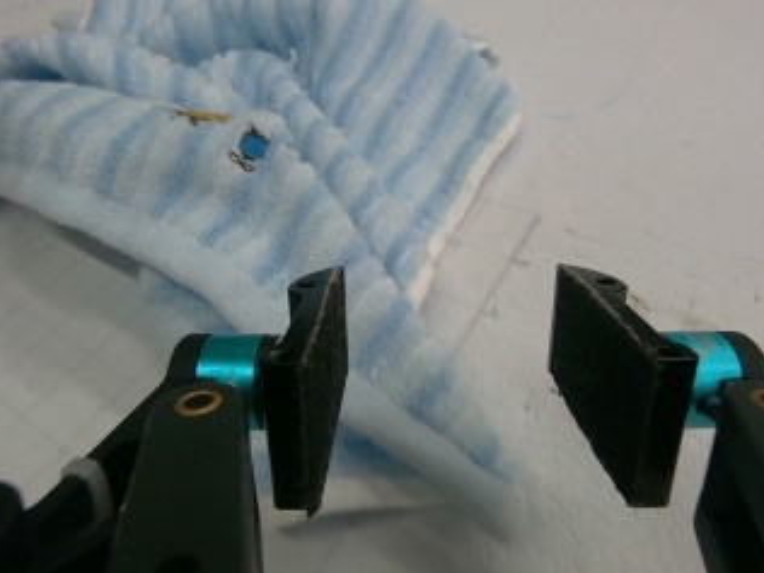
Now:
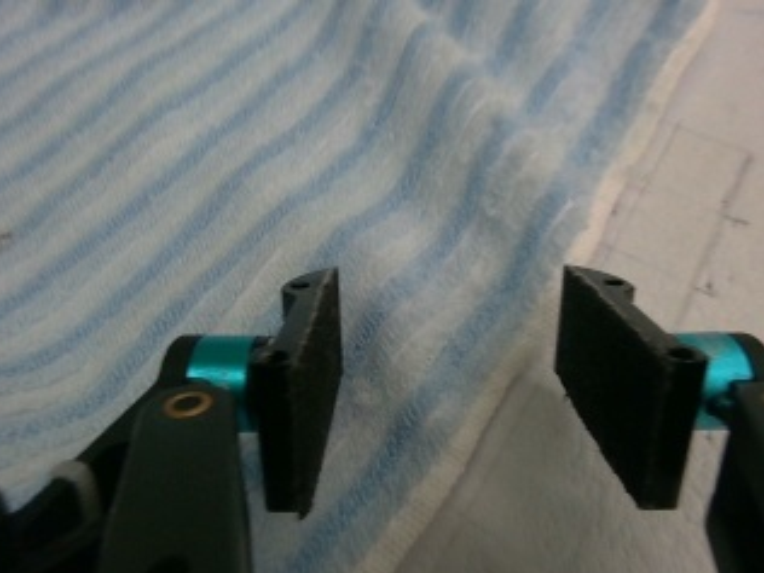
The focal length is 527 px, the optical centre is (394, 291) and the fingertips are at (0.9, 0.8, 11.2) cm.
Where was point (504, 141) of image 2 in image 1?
[364, 209]
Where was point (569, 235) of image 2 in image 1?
[407, 279]
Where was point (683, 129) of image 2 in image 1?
[491, 201]
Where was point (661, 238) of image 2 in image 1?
[462, 278]
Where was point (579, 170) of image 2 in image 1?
[415, 233]
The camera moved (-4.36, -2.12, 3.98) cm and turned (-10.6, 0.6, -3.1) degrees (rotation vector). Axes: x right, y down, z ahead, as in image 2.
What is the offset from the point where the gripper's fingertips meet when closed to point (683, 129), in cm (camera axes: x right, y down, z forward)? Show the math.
In image 1: (491, 201)
Lens distortion: small
Without the rotation = (491, 201) rotated by (10.6, -0.6, 3.1) degrees = (498, 102)
Shift in x = 498 - 683 = -185 px
Pixels from centre = 498 - 394 = 104 px
Depth = (focal length × move right - pixels from centre × move ahead) / shift = (527 × (-4.36) - 104 × 3.98) / (-185) = (-2297.72 - 413.92) / (-185) = -2711.64 / (-185) = 14.7 cm
Right of the camera = (x - centre x) × depth / focal length = (683 - 394) × 14.7 / 527 = 8.1 cm
Down from the camera = (y - centre y) × depth / focal length = (129 - 291) × 14.7 / 527 = -4.5 cm
Offset = (right, down, depth) - fingertips = (8.1, -4.5, 14.7) - (0.9, 0.8, 11.2) = (7.2, -5.3, 3.5) cm
Between the fingers? no
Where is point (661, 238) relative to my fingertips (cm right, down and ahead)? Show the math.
In image 1: (462, 278)
Lens distortion: small
Without the rotation = (462, 278) rotated by (10.6, -0.6, 3.1) degrees = (461, 183)
Shift in x = 461 - 661 = -200 px
Pixels from centre = 461 - 394 = 67 px
Depth = (focal length × move right - pixels from centre × move ahead) / shift = (527 × (-4.36) - 67 × 3.98) / (-200) = (-2297.72 - 266.66) / (-200) = -2564.38 / (-200) = 12.8 cm
Right of the camera = (x - centre x) × depth / focal length = (661 - 394) × 12.8 / 527 = 6.5 cm
Down from the camera = (y - centre y) × depth / focal length = (238 - 291) × 12.8 / 527 = -1.3 cm
Offset = (right, down, depth) - fingertips = (6.5, -1.3, 12.8) - (0.9, 0.8, 11.2) = (5.6, -2.1, 1.6) cm
Between the fingers? no
